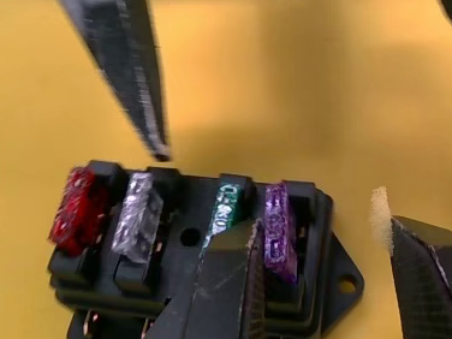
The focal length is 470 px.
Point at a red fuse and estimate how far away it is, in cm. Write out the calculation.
Location: (77, 221)
Endpoints: (67, 254), (93, 174)
Apparent size = sqrt((93 - 67)^2 + (254 - 174)^2) = 84 px
True size: about 2.2 cm
Distance = focal length * true size / apparent size = 470 * 2.2 / 84 = 12.3 cm
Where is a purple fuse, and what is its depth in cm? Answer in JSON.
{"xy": [280, 260], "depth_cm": 10.6}
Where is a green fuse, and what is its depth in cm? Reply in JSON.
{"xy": [227, 208], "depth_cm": 11.8}
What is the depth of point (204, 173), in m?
0.147
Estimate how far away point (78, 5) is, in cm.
9.5
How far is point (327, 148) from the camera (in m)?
0.146
